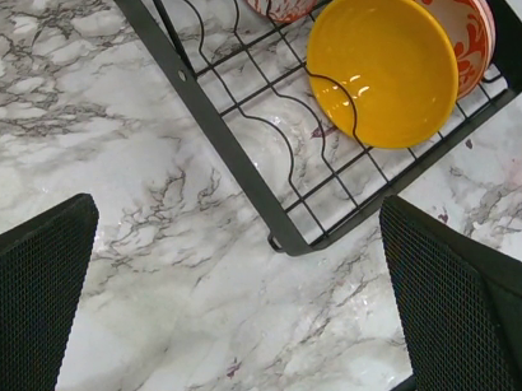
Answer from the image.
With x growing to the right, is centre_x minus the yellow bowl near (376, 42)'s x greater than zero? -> no
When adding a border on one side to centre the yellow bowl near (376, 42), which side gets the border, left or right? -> right
